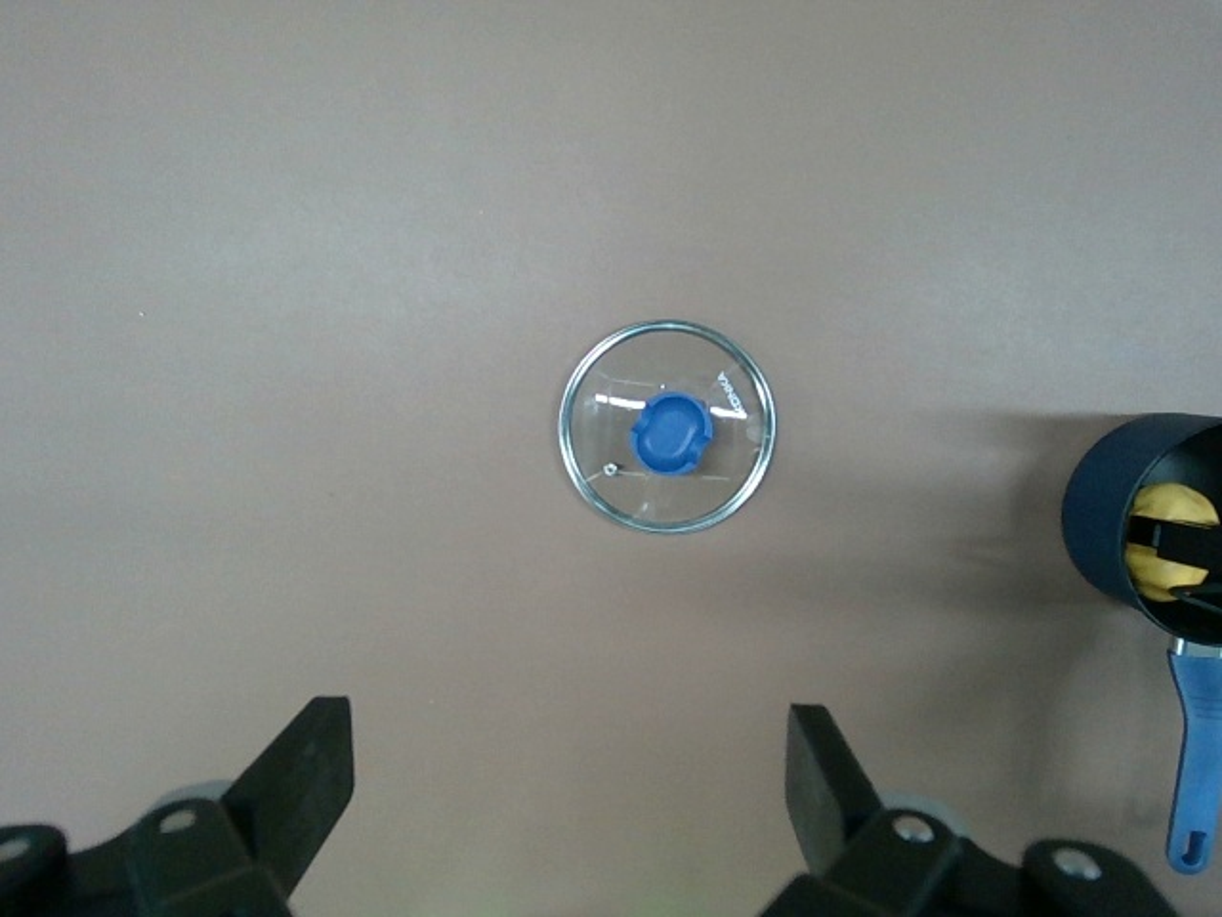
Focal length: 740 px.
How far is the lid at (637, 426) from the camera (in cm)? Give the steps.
Actual span: about 17.3 cm
Edges: (560, 426), (774, 426)
Span in pixels = 774 - 560 = 214 px
Depth = focal length * actual span / span in pixels = 740 * 17.3 / 214 = 59.8 cm
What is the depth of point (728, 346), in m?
0.589
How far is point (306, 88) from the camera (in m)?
0.566
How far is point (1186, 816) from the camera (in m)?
0.546
